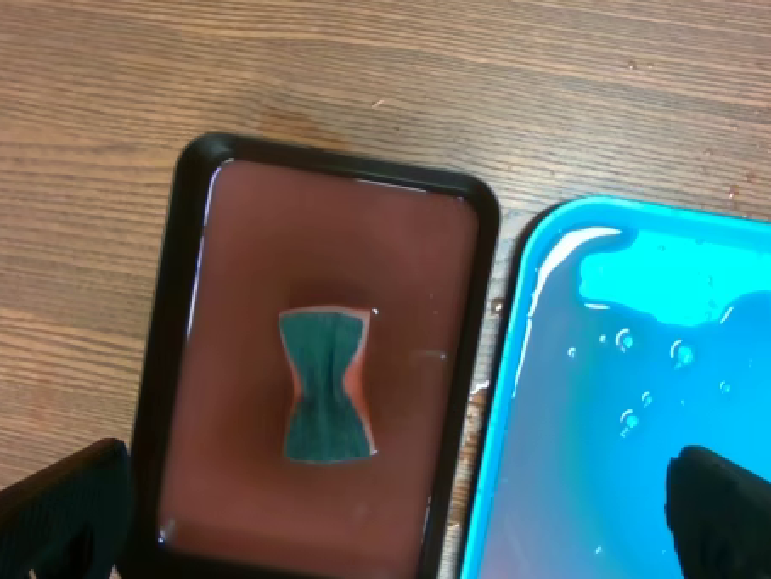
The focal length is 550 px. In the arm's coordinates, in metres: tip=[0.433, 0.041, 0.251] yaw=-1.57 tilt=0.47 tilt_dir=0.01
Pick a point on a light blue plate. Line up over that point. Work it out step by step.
Light blue plate: at (732, 335)
Where the gripper would land: (401, 332)
Error right in the picture ≈ 0.209 m
Error up in the picture ≈ 0.001 m
Picture right, in the arm's axes = (cos(yaw), sin(yaw)) = (cos(-1.57), sin(-1.57)) = (0.001, -1.000)
Picture up, in the arm's axes = (-sin(yaw), cos(yaw)) = (1.000, 0.001)
Move = error right * picture right + error up * picture up = 0.209 * (0.001, -1.000) + 0.001 * (1.000, 0.001) = (0.001, -0.209) m
New position = tip + move = (0.433, 0.041) + (0.001, -0.209) = (0.434, -0.168) m
Length of the move = sqrt(0.001^2 + (-0.209)^2) = 0.209 m
Already lined up (within 0.02 m)? 0.209 >= 0.02, so no
